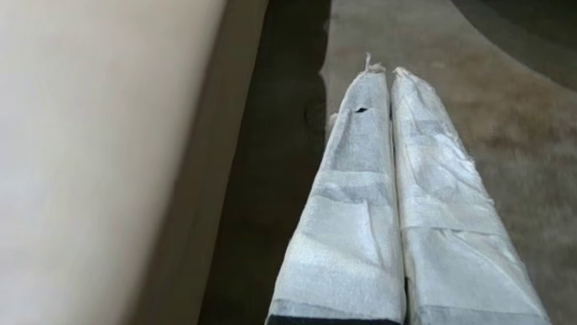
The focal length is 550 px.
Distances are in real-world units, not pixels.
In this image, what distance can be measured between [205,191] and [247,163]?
0.427m

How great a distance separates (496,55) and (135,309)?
99.4 cm

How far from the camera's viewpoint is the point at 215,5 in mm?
541

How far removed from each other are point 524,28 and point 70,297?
1.141 meters

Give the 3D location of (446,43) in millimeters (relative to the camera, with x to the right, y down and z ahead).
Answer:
(352, -263, 1156)

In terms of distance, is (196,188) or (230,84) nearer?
(196,188)

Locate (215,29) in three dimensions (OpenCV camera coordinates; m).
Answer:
(-0.069, -0.129, 0.526)

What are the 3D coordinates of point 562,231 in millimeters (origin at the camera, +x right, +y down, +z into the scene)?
(444, 112, 849)

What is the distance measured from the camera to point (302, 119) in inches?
40.20

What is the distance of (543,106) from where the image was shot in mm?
1024

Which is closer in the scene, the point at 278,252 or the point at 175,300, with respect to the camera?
the point at 175,300

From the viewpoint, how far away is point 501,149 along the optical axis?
0.958m

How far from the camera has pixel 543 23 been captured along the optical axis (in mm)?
1190

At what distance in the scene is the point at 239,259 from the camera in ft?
2.761

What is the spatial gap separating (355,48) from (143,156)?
81.8 centimetres

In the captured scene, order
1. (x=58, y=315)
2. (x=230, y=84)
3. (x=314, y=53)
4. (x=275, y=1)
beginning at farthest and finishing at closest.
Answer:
(x=275, y=1) > (x=314, y=53) > (x=230, y=84) > (x=58, y=315)

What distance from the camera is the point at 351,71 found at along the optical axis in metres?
1.096

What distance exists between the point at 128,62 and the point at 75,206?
0.480 ft

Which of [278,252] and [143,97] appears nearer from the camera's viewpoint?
[143,97]

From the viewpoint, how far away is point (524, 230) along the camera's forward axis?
2.792ft

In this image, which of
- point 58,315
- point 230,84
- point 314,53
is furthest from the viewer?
point 314,53

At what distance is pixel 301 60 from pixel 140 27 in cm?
65.6

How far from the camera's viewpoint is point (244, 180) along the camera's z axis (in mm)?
932
